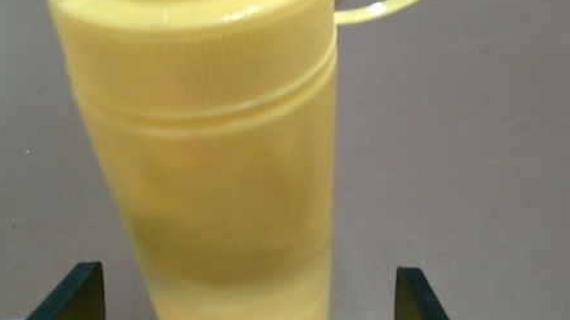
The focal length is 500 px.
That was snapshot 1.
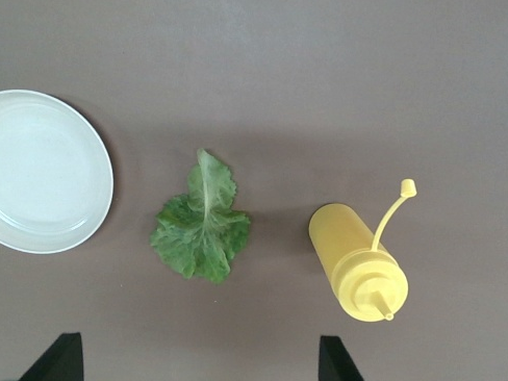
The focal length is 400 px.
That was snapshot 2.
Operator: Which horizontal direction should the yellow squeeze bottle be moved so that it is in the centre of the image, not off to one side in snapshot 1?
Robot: right
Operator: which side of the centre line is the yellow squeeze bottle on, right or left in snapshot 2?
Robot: right
